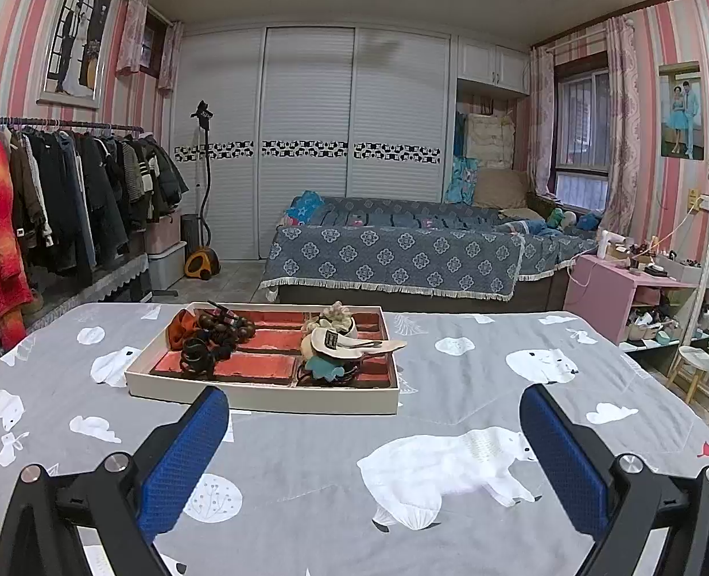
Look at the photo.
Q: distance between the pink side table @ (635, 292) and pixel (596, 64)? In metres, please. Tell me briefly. Best guess: 2.35 meters.
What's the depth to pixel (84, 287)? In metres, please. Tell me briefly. 1.53 meters or so.
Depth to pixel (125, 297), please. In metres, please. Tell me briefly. I'd estimate 2.16 meters.
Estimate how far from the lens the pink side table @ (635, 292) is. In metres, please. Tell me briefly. Close to 1.45 meters.
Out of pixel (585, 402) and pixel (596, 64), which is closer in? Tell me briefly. That's pixel (585, 402).
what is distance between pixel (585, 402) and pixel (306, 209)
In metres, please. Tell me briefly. ~2.72 meters
